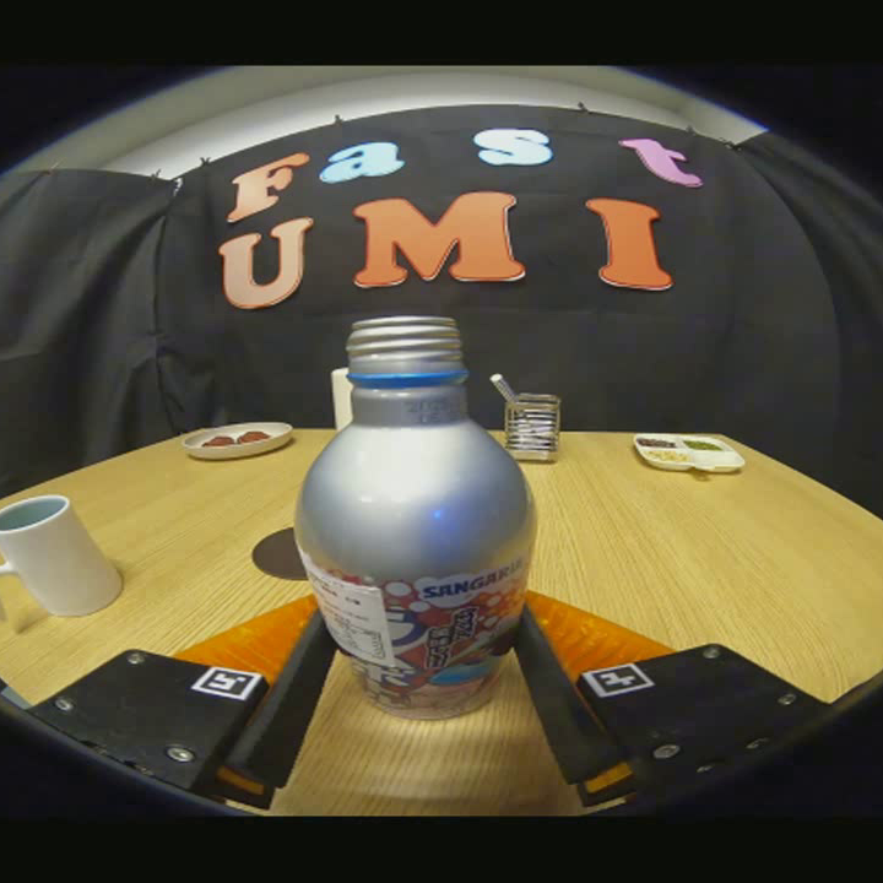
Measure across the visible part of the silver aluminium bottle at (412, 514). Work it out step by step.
Real size ~ 6.3 cm
Edges: (299, 496), (534, 535)
Size in the image = sqrt((534 - 299)**2 + (535 - 496)**2) = 238 px
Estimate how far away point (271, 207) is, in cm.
87.7
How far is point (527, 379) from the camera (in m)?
0.887
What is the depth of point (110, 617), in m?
0.207
